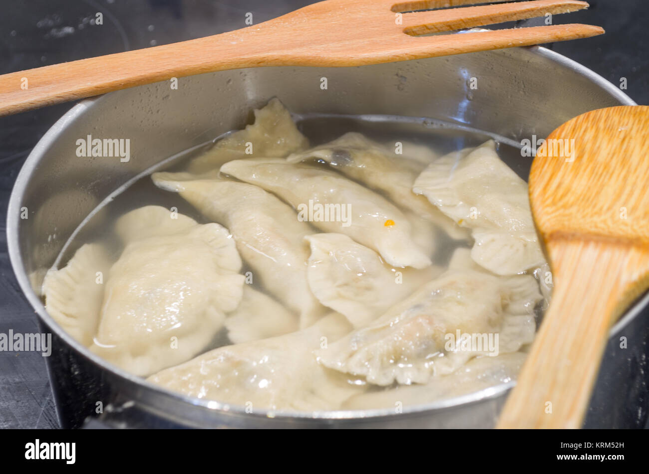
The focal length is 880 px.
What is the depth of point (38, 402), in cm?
32.5
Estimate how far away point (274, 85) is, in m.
0.395
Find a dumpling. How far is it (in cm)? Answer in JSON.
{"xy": [440, 329], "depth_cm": 30.1}
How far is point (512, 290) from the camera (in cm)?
31.5
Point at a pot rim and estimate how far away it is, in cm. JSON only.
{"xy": [238, 408], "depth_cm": 23.4}
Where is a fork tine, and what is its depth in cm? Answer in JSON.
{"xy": [497, 39], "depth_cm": 33.6}
